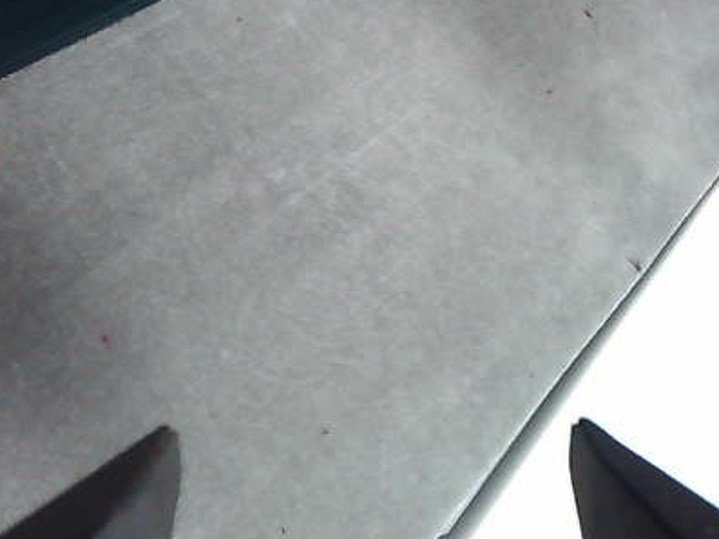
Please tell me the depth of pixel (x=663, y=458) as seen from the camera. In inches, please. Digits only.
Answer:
15.9
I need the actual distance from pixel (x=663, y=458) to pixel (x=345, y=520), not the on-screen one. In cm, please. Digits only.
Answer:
17.5
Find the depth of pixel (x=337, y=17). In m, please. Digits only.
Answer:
0.405
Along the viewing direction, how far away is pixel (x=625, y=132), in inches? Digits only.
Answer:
18.7
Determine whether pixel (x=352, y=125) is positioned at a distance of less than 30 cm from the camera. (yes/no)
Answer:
No
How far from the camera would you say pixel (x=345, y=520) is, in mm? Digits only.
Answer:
323
